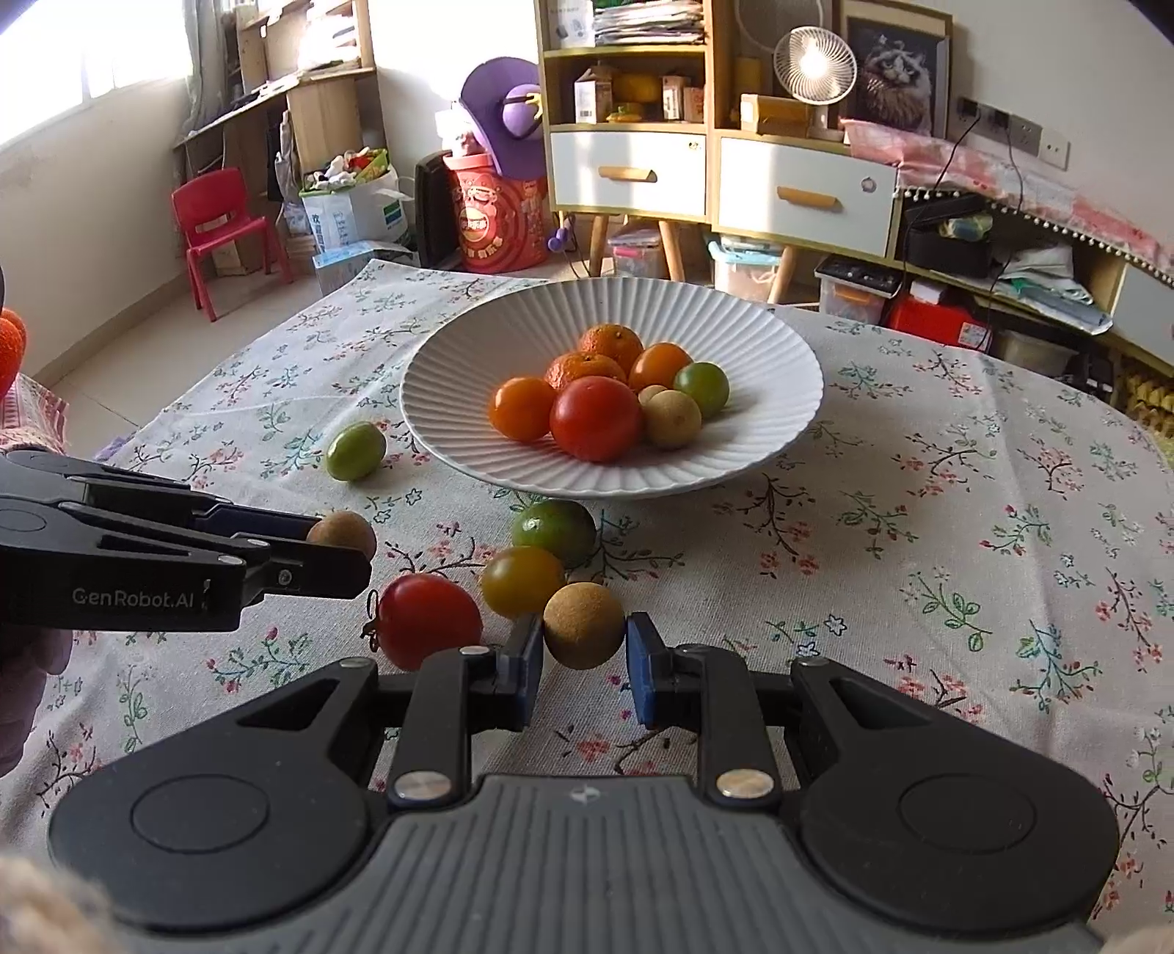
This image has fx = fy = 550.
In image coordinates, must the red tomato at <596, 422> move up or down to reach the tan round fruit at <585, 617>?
Down.
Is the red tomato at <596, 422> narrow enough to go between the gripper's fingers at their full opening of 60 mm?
Yep.
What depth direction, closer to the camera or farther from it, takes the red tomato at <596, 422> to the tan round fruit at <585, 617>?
Closer.
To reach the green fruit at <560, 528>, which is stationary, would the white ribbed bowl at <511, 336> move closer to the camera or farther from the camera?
Closer.
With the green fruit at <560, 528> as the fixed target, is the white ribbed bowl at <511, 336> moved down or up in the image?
Down.
